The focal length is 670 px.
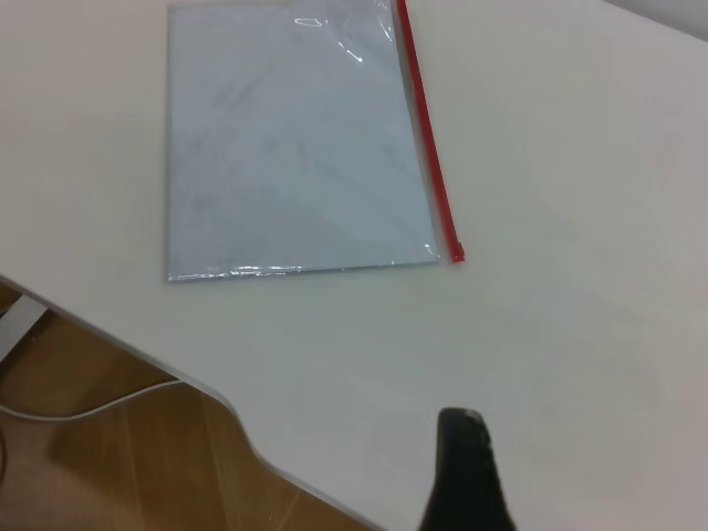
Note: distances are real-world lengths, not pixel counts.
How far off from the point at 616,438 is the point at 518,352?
0.09 meters

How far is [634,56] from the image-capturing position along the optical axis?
0.68 metres

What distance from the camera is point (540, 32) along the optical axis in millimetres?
688

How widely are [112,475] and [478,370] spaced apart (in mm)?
998

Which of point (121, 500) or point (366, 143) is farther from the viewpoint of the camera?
point (121, 500)

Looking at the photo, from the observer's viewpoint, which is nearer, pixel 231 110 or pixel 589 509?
pixel 589 509

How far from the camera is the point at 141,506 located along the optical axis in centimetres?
125.6

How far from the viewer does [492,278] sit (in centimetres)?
54.1

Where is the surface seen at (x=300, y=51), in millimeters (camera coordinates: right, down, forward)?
(-46, -212, 652)

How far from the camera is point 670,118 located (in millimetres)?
639

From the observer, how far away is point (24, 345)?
4.562ft

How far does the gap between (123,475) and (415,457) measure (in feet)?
3.20

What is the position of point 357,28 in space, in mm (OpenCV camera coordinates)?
(10, -242, 673)

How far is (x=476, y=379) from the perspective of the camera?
49.7 centimetres

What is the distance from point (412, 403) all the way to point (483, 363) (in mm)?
64

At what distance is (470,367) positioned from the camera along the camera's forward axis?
50.1 cm

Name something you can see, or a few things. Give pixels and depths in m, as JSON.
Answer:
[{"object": "bag", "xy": [289, 145], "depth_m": 0.595}]

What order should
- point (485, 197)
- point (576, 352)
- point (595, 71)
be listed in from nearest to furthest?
point (576, 352)
point (485, 197)
point (595, 71)
